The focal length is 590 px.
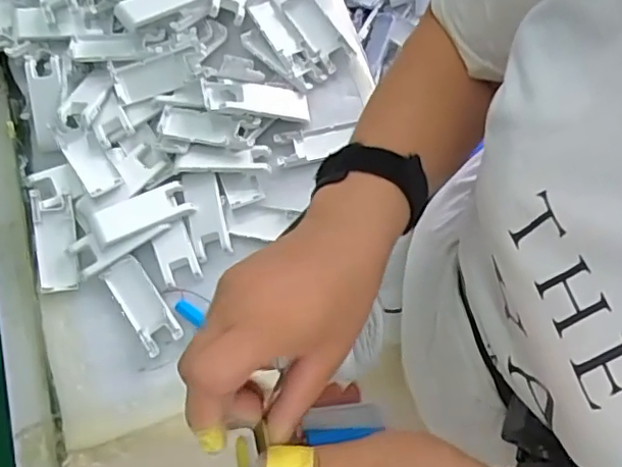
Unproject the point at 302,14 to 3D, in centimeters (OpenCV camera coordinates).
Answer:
(-1.0, -26.0, 70.1)

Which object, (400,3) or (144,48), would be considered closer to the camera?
(144,48)

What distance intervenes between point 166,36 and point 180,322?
0.329 metres

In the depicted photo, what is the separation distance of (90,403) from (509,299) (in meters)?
0.447

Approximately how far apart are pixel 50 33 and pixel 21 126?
0.356 ft

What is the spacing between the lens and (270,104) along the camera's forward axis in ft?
2.140

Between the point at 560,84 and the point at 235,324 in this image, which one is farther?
the point at 235,324

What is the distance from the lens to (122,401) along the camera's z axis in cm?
57.7

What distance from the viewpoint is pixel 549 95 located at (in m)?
0.252

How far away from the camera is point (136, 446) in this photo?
57.1cm

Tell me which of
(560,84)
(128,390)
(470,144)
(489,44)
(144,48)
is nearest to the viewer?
(560,84)

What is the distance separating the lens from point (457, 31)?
1.167 ft

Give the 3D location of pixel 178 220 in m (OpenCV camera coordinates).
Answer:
(-0.140, -0.013, 0.624)

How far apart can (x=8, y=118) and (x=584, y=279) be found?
638 millimetres

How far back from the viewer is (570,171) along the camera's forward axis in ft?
0.799

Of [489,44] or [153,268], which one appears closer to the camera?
[489,44]

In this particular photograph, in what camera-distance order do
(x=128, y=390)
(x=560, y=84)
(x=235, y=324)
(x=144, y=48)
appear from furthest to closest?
(x=144, y=48) > (x=128, y=390) > (x=235, y=324) > (x=560, y=84)

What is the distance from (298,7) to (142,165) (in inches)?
10.44

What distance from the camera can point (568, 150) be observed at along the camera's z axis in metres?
0.244

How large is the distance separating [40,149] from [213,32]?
236mm

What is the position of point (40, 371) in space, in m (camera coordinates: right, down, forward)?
(-0.268, 0.137, 0.584)

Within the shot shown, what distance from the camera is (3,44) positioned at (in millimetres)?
648

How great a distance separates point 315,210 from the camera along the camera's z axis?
33.5 cm
